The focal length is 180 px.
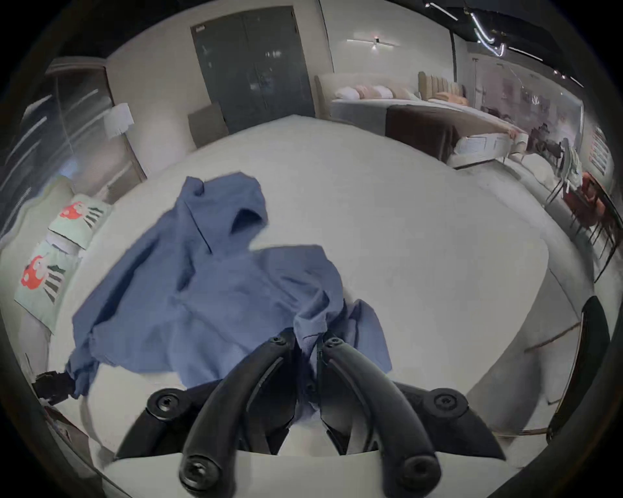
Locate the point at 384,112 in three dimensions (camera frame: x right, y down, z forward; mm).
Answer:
(686, -1308, 1338)

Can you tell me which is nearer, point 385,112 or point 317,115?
point 385,112

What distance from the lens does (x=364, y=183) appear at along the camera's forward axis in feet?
0.984

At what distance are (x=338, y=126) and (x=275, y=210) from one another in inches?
23.18

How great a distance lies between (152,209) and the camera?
0.435 metres

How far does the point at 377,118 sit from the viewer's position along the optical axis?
1470mm

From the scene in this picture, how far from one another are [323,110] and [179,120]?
2128 mm

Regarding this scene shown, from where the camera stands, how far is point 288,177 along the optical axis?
0.358 metres

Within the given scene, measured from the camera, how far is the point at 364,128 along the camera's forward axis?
5.703 feet

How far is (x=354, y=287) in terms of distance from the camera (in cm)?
17.3

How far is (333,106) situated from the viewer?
82.27 inches

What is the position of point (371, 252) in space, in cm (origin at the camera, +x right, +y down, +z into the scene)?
(6.7, 0.2, 19.9)

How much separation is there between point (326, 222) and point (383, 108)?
1.817m

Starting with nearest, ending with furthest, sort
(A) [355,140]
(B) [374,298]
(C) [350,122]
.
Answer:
1. (B) [374,298]
2. (A) [355,140]
3. (C) [350,122]

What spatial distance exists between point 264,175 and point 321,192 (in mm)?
172

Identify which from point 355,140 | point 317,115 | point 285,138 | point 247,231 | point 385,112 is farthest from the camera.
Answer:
point 317,115

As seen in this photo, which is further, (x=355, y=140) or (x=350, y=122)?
(x=350, y=122)

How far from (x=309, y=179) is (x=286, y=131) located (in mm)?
570

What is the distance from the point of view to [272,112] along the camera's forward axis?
2211 millimetres

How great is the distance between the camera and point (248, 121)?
2.175 metres

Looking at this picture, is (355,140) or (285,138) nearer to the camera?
(355,140)

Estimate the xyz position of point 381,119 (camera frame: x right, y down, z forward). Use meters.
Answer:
(0.682, -1.267, 1.418)

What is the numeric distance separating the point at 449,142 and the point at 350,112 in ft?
4.562
